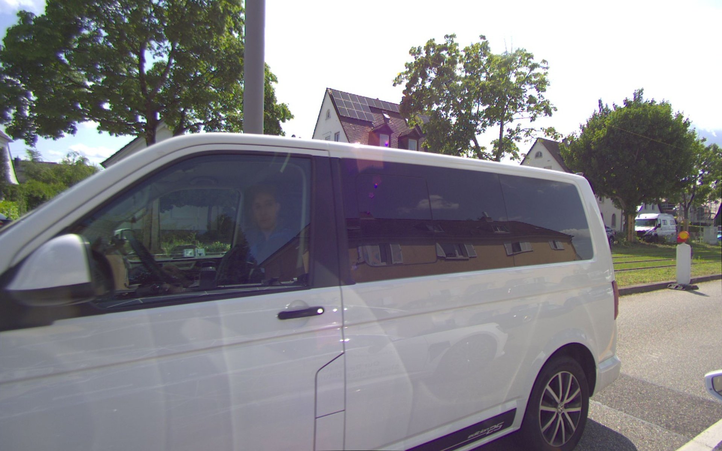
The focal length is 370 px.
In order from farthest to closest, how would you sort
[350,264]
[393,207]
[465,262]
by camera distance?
[393,207]
[350,264]
[465,262]

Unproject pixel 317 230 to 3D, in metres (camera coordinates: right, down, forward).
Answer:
(-0.21, 0.01, 1.70)

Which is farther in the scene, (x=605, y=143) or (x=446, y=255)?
(x=605, y=143)

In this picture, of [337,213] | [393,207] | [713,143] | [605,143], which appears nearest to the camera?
[337,213]

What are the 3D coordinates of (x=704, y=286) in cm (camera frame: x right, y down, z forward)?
(919, 151, 1000)

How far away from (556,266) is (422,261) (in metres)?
1.15

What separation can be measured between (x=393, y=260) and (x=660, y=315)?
718cm

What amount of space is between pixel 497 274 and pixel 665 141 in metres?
32.5

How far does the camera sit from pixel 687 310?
7168 mm

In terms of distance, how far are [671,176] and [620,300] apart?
34381 millimetres

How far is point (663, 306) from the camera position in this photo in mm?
7328

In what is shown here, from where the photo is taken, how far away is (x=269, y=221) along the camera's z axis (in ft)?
5.19

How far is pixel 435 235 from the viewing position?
1.87 m

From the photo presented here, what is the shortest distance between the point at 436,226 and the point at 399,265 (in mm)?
290

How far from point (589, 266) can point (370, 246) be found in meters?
1.67

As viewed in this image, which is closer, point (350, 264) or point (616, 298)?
point (350, 264)

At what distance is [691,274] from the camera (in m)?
11.4

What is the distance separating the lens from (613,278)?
2811 mm

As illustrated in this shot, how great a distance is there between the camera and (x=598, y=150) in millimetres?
27770

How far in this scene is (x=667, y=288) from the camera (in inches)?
375

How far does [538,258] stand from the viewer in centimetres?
232

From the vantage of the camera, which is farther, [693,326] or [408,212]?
[693,326]

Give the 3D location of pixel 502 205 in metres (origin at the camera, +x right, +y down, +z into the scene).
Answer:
(0.88, -0.14, 2.34)
